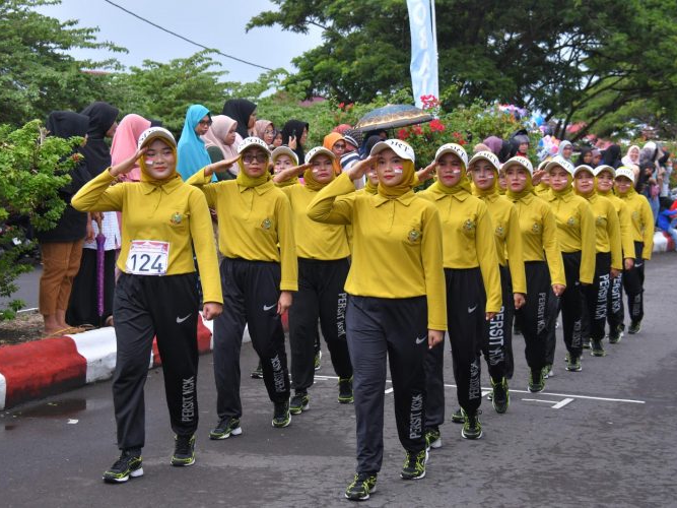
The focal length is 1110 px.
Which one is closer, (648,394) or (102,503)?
(102,503)

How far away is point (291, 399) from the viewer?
866 cm

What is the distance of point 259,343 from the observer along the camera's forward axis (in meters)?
7.94

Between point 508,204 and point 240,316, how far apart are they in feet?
7.31

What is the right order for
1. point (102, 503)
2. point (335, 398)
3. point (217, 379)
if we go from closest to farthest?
point (102, 503) < point (217, 379) < point (335, 398)

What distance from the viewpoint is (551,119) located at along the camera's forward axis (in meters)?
34.9

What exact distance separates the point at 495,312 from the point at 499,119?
1138 centimetres

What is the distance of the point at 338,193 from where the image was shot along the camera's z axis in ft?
21.5

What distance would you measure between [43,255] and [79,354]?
4.14ft

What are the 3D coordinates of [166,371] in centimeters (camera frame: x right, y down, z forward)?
(-107, 73, 691)

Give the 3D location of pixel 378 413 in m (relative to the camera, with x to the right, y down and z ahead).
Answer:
(0.23, 0.90, 6.32)

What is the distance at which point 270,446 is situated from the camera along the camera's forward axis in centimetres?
746

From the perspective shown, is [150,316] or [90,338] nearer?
[150,316]

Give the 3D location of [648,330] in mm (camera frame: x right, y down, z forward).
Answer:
(3724, 922, 13392)

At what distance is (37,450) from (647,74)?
28268mm

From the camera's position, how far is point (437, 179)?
7905mm

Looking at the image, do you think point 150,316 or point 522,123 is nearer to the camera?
point 150,316

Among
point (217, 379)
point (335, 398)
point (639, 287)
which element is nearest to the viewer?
point (217, 379)

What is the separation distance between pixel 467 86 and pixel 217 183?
76.5 ft

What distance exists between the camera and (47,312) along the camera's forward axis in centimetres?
995

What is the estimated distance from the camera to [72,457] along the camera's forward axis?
6.99 metres

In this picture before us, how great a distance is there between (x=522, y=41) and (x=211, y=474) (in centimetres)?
2711

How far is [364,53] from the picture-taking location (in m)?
30.3
